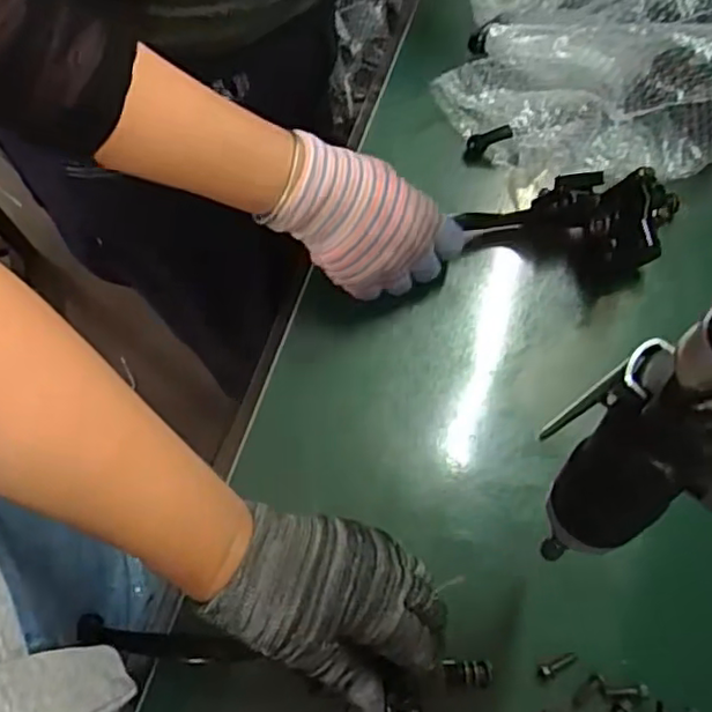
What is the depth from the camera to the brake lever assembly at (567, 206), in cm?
53.7
